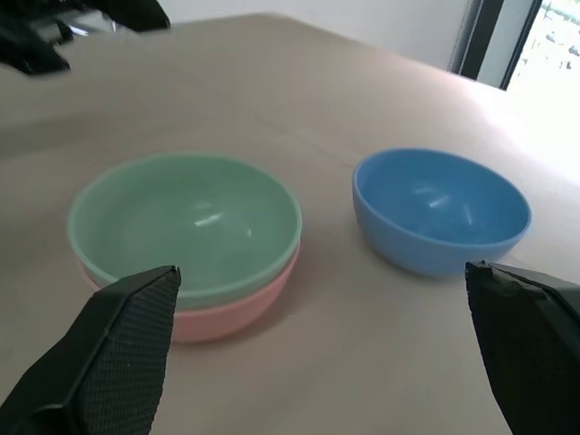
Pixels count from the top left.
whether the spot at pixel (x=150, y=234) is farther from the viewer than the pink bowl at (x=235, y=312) Yes.
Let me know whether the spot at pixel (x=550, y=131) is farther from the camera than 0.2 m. Yes.
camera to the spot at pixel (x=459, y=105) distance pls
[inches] 24
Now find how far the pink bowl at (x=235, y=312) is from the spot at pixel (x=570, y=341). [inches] 7
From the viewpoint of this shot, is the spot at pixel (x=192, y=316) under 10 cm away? No.
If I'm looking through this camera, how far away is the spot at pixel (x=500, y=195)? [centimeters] 34
